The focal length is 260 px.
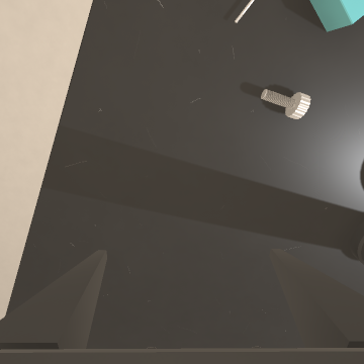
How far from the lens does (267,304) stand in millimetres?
443

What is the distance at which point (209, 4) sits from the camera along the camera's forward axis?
0.278 meters

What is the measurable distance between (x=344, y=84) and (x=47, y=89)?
1.114 m

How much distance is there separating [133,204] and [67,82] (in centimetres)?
94.0

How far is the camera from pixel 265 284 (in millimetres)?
427

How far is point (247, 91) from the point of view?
0.314 meters

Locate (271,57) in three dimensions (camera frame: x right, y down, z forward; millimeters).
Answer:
(101, -143, 301)

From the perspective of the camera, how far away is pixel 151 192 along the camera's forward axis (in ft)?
1.166

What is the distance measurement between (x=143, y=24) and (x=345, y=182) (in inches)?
12.92

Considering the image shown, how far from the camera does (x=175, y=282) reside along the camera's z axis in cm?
41.7

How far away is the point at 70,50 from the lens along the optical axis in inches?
40.21

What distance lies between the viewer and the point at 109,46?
0.286 metres

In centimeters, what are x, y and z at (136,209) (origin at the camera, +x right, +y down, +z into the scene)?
(-6.7, 4.0, 36.4)
